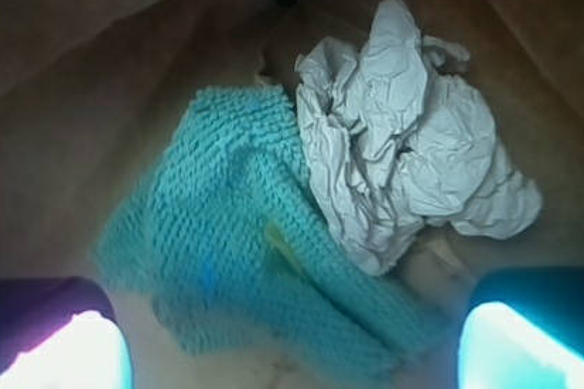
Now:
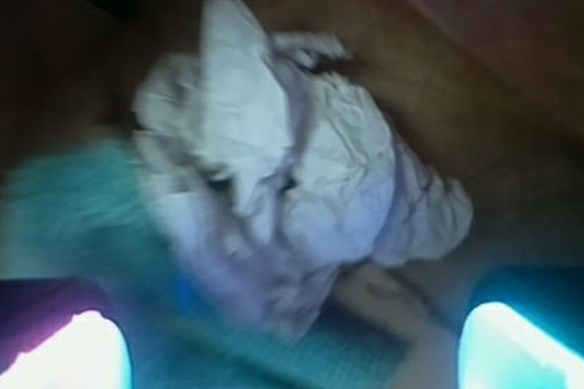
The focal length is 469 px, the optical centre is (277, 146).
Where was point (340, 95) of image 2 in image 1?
[458, 91]
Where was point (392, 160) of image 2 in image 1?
[492, 143]
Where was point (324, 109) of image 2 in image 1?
[445, 99]
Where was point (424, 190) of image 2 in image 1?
[508, 176]
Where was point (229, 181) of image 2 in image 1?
[362, 134]
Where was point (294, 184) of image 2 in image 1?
[409, 150]
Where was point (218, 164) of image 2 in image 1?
[355, 120]
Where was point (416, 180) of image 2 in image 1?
[504, 167]
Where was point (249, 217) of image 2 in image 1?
[373, 163]
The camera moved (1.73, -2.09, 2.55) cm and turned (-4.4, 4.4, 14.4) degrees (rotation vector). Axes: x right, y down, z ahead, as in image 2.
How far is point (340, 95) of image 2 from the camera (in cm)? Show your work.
Match in image 1: (458, 91)
Lens distortion: small
Corrected for the turn = (458, 91) rotated by (4.4, -4.4, -14.4) degrees = (397, 18)
Disparity in y = 18 - 95 = -77 px
Pixels from centre = 18 - 146 = -128 px
Depth = (focal length * move down - pixels from centre * move ahead) / disparity = (469 * (-2.09) - (-128) * 2.55) / (-77) = (-980.21 - (-326.4)) / (-77) = -653.81 / (-77) = 8.5 cm
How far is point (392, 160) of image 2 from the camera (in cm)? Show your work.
Match in image 1: (492, 143)
Lens distortion: small
Corrected for the turn = (492, 143) rotated by (4.4, -4.4, -14.4) degrees = (440, 60)
Disparity in y = 60 - 160 = -100 px
Pixels from centre = 60 - 146 = -86 px
Depth = (focal length * move down - pixels from centre * move ahead) / disparity = (469 * (-2.09) - (-86) * 2.55) / (-100) = (-980.21 - (-219.3)) / (-100) = -760.91 / (-100) = 7.6 cm
